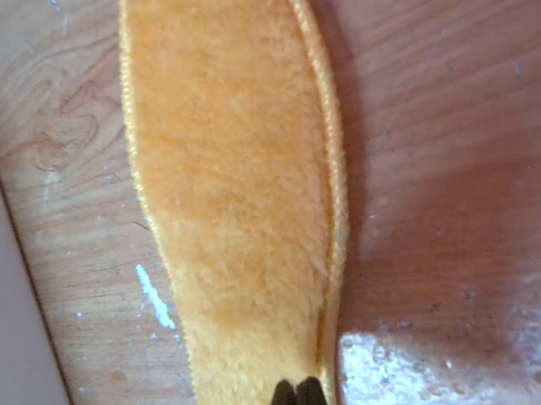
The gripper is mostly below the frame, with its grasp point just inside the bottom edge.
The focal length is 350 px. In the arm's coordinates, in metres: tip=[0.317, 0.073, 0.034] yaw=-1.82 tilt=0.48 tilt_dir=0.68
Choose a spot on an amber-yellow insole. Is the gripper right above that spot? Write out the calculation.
Amber-yellow insole: pixel (231, 106)
Where the gripper would land: (317, 367)
Gap right in the picture ~ -0.029 m
Gap up in the picture ~ 0.074 m
Picture right, in the arm's axes = (cos(yaw), sin(yaw)) = (cos(-1.82), sin(-1.82)) = (-0.247, -0.969)
Picture up, in the arm's axes = (-sin(yaw), cos(yaw)) = (0.969, -0.247)
Move = gap right * picture right + gap up * picture up = -0.029 * (-0.247, -0.969) + 0.074 * (0.969, -0.247) = (0.079, 0.010) m
New position = tip + move = (0.317, 0.073) + (0.079, 0.010) = (0.396, 0.083) m
Length of the move = sqrt(0.079**2 + 0.010**2) = 0.080 m
Lined up (within 0.02 m)? 0.080 >= 0.02, so no
